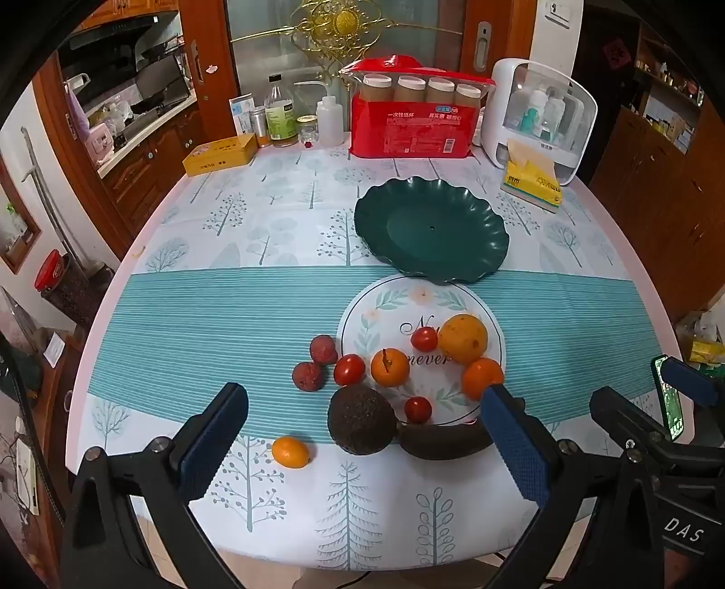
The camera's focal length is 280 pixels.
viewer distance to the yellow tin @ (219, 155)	52.5 centimeters
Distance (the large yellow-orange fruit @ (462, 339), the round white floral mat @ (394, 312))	9.5 centimeters
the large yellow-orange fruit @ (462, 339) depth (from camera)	26.4 centimeters
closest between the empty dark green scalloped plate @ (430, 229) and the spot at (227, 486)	the spot at (227, 486)
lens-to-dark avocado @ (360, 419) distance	21.4 centimeters
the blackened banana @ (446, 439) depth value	22.5 centimeters
